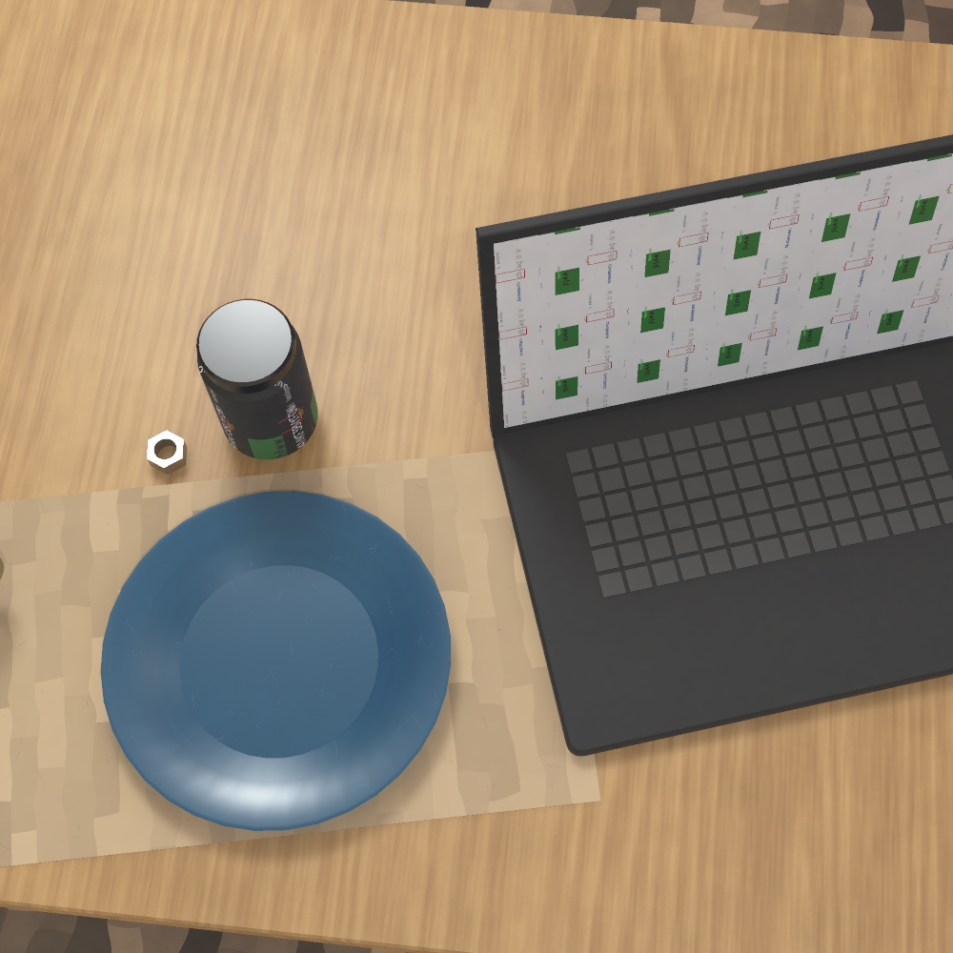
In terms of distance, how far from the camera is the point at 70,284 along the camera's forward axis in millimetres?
1169

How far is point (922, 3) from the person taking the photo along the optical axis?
2.078 metres

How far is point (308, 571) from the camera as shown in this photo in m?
1.074

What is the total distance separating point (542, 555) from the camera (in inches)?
42.04

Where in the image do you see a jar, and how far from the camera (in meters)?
(257, 378), 0.998 meters

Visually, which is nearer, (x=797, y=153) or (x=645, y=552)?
(x=645, y=552)

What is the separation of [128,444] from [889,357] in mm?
562

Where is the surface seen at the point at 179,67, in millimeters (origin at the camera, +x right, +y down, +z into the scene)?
(-242, -334, 1244)

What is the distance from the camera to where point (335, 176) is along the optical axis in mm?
1203

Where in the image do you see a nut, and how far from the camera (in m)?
[160,444], 1.110 m

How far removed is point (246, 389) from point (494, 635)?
24.0cm

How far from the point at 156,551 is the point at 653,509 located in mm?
350

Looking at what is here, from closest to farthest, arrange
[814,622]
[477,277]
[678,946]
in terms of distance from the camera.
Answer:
1. [678,946]
2. [814,622]
3. [477,277]

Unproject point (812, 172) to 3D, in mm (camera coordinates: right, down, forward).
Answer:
(205, -185, 931)

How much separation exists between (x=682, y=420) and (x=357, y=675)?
29.6 cm

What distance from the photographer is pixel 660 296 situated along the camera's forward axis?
1.004 meters

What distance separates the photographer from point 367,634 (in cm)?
105.6

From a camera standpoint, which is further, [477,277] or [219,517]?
[477,277]

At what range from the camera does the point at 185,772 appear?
39.83 inches
